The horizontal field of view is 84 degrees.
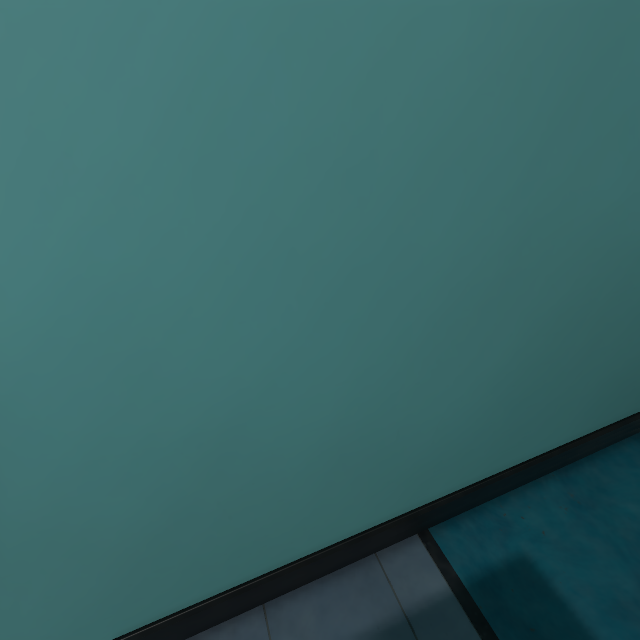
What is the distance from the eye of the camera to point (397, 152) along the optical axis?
481 mm

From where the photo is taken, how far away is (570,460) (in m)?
1.129

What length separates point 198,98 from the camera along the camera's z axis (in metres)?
0.376

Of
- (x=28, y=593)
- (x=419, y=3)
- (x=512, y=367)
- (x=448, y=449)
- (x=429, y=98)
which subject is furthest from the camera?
(x=448, y=449)

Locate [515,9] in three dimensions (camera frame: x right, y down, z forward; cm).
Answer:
(25.0, -39.7, 45.1)

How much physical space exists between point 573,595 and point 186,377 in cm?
103.2

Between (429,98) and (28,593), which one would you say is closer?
(429,98)

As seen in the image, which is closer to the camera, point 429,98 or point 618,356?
point 429,98

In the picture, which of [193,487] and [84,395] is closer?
[84,395]

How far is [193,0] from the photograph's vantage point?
0.340 meters

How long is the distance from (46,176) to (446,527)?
1156mm

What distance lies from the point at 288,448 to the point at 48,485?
0.372 metres

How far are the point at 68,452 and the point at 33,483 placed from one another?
70mm

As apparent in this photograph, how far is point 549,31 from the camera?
1.574 ft

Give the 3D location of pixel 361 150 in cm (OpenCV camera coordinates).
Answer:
(5.4, -22.2, 46.2)

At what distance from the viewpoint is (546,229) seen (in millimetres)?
647

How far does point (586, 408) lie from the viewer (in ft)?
3.392

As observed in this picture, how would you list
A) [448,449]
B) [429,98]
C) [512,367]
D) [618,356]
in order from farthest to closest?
[618,356], [448,449], [512,367], [429,98]

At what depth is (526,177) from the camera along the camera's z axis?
577 mm

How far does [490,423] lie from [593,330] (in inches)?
13.19

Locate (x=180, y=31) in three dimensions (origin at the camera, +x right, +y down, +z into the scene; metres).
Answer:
(-0.137, -0.284, 0.347)

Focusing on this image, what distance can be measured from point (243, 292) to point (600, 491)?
4.043ft

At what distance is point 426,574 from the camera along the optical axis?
89.4 cm
